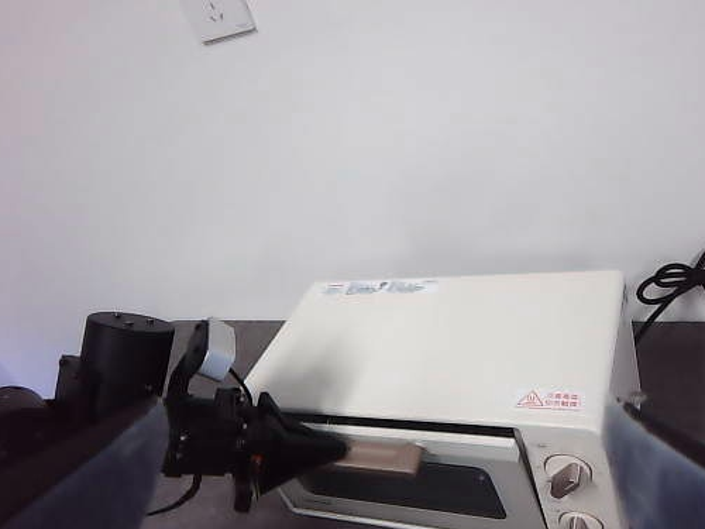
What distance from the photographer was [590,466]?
48.3cm

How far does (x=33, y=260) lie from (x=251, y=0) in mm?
778

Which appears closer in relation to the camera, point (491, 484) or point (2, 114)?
point (491, 484)

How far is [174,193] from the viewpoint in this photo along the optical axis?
1.044m

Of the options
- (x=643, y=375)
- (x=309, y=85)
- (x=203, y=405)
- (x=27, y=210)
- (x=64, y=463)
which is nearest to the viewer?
(x=64, y=463)

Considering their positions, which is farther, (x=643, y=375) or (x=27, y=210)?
(x=27, y=210)

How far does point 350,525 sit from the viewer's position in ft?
2.315

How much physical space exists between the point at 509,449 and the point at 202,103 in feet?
2.134

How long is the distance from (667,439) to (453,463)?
469 millimetres

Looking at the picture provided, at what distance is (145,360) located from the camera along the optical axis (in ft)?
1.510

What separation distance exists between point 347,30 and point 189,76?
25.5 cm

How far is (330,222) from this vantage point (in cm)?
94.5

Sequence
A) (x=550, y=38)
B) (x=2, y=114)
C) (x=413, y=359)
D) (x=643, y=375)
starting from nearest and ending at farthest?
(x=413, y=359)
(x=550, y=38)
(x=643, y=375)
(x=2, y=114)

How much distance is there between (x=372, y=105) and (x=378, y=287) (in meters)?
0.243

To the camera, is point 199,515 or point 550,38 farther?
point 199,515

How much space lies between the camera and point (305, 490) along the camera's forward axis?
0.690 meters

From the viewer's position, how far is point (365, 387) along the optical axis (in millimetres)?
587

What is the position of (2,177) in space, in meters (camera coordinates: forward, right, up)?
(1.182, -0.619, 0.154)

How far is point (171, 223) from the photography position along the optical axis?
1.083 meters

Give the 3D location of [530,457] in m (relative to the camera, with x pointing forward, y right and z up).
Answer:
(0.505, 0.145, -0.158)

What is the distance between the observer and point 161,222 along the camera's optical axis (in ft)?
3.584

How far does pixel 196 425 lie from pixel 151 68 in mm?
603

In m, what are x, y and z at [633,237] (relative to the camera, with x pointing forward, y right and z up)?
(0.763, 0.345, 0.033)
